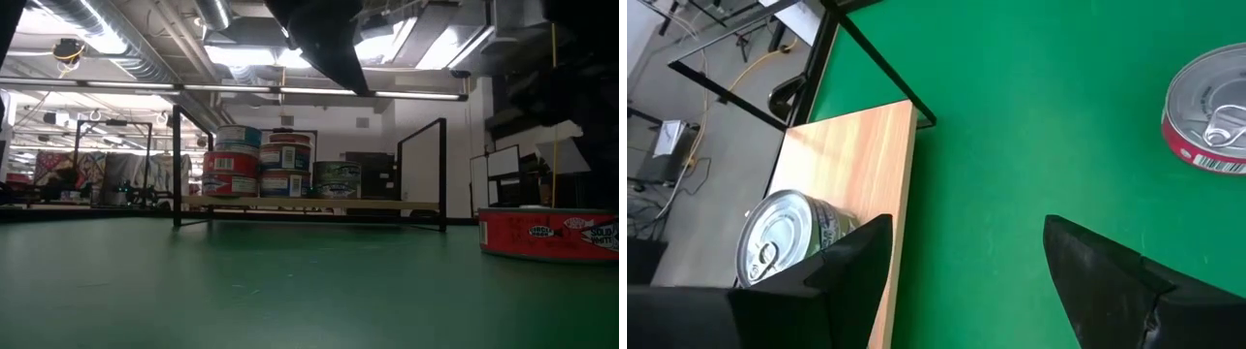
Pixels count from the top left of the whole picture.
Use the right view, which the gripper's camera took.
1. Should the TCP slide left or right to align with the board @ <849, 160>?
Left, judging by the image.
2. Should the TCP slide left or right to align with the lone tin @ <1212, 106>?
Right, judging by the image.
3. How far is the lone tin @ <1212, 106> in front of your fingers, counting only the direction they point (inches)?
Close to 4.5 inches.
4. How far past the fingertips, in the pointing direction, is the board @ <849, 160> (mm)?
Close to 221 millimeters.
